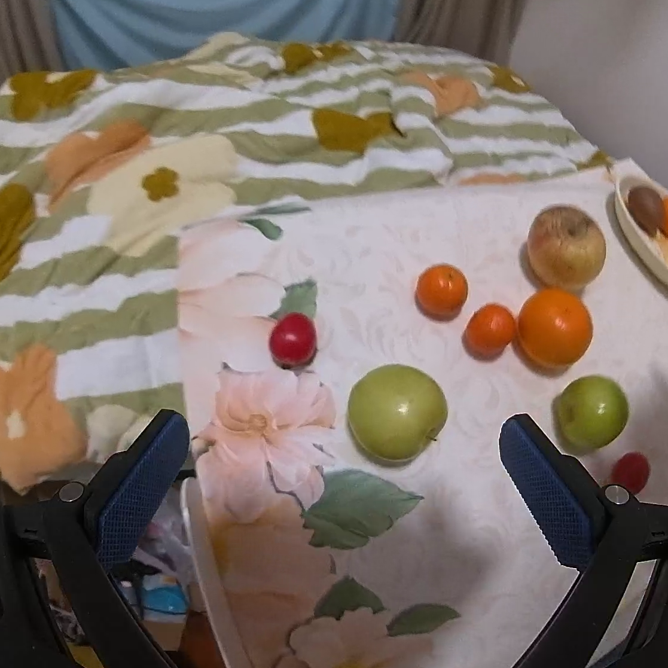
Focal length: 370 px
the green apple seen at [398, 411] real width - 0.06 m
